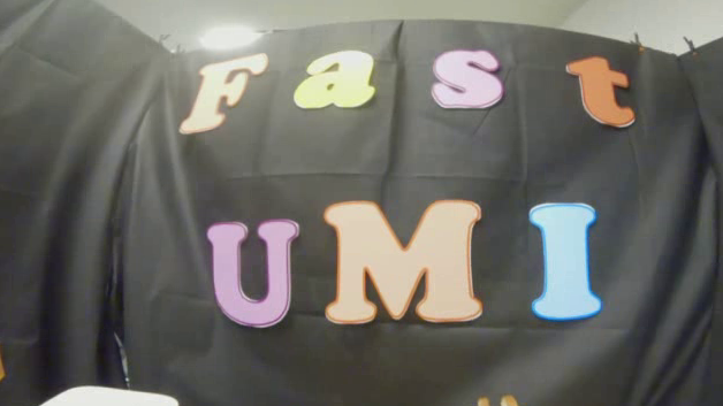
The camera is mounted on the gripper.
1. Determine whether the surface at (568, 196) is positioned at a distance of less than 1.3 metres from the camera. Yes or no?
Yes
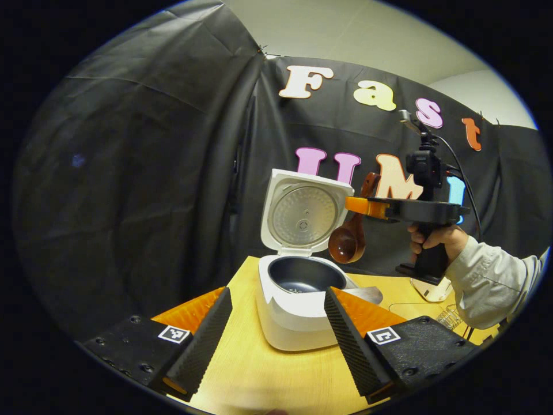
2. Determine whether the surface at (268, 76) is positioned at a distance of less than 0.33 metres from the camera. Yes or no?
No
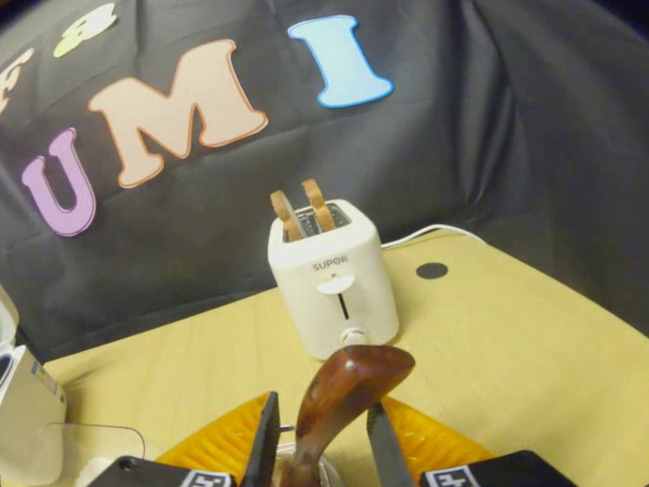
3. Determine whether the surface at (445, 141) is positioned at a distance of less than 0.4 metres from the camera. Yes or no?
No
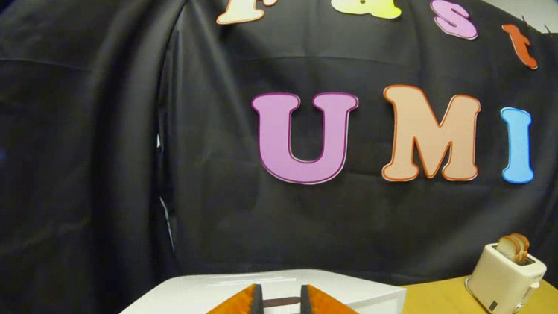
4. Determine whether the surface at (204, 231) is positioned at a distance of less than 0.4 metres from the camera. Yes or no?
No
